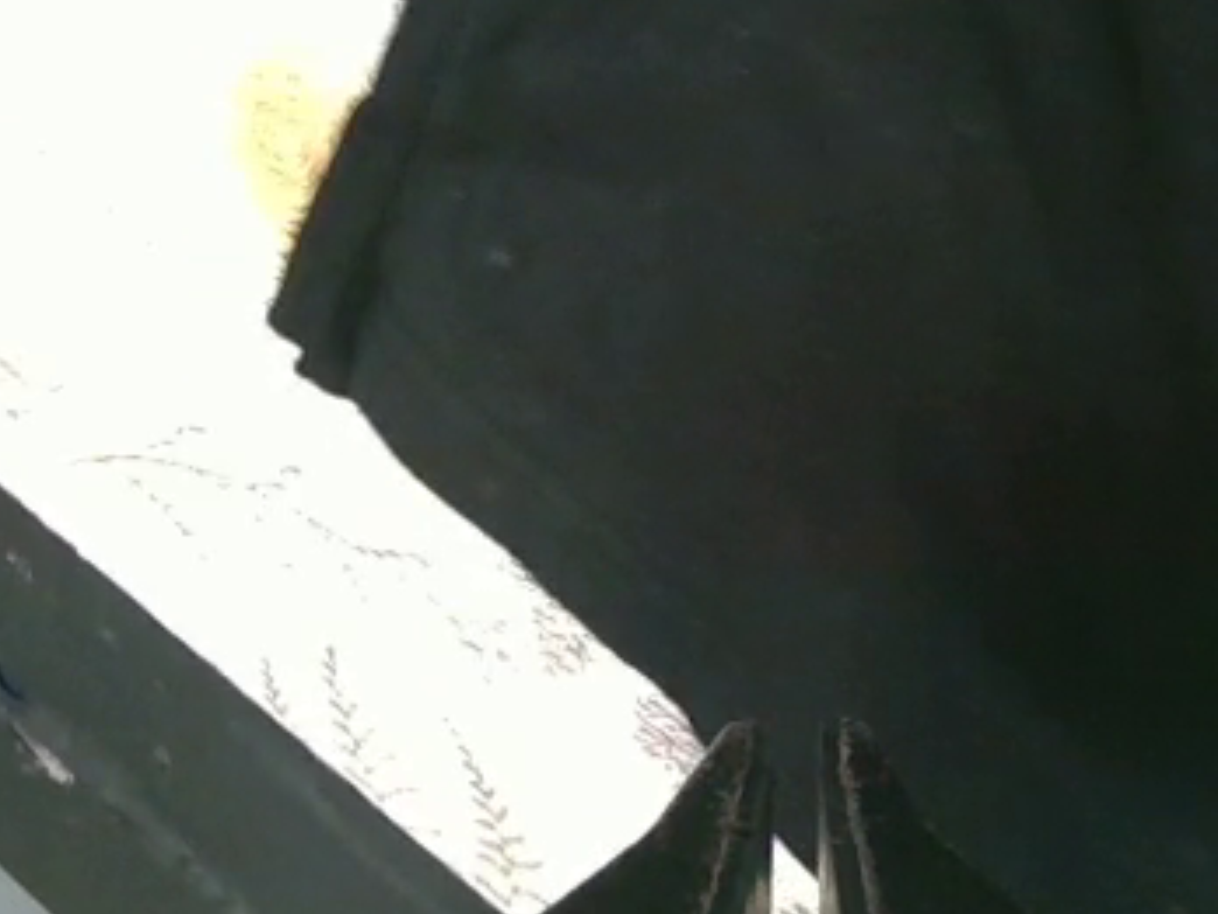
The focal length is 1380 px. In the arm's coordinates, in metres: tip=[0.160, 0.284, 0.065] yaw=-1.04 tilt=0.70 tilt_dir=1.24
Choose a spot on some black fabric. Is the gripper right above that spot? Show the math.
Black fabric: pixel (1181, 274)
Going straight down, the gripper lands at: (965, 613)
Offset right in the image ≈ 0.026 m
Offset up in the image ≈ 0.048 m
Image right, in the arm's axes = (cos(yaw), sin(yaw)) = (cos(-1.04), sin(-1.04)) = (0.506, -0.862)
Image up, in the arm's axes = (-sin(yaw), cos(yaw)) = (0.862, 0.506)
Move = offset right × image right + offset up × image up = 0.026 × (0.506, -0.862) + 0.048 × (0.862, 0.506) = (0.055, 0.002) m
New position = tip + move = (0.160, 0.284) + (0.055, 0.002) = (0.215, 0.286) m
Length of the move = √(0.055² + 0.002²) = 0.055 m
Lined up (within 0.02 m)? 0.055 ≥ 0.02, so no
